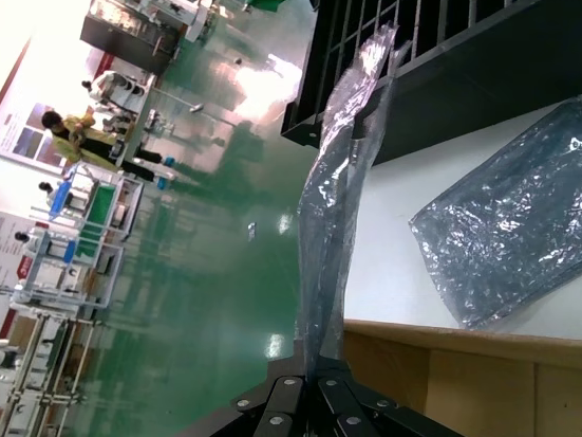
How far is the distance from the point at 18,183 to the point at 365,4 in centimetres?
712.8

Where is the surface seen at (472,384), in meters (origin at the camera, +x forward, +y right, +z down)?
(0.436, 0.189, 0.173)

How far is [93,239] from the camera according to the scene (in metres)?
5.971

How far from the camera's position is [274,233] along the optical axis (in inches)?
102.12

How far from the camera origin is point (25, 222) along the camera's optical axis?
6283mm

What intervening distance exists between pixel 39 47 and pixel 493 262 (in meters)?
7.888

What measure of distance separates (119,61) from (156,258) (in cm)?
406.7

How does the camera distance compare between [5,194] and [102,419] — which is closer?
[102,419]

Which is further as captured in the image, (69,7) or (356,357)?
(69,7)

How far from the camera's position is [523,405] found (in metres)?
0.389

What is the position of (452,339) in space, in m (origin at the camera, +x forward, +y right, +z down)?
(0.327, 0.127, 0.094)

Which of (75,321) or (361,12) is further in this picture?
(75,321)

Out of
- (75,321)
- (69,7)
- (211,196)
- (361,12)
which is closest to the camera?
(361,12)

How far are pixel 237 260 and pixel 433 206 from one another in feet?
8.178

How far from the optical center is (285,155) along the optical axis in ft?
9.224

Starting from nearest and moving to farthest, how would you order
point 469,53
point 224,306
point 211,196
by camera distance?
point 469,53
point 224,306
point 211,196

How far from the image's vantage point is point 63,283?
595.8cm

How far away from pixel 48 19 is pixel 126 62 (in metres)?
1.342

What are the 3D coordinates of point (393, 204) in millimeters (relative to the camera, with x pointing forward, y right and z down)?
(616, 152, -21)

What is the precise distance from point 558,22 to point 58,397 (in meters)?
6.519

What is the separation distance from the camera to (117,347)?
4.908m

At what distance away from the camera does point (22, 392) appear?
534.2cm

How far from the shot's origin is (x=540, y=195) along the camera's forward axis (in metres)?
0.424
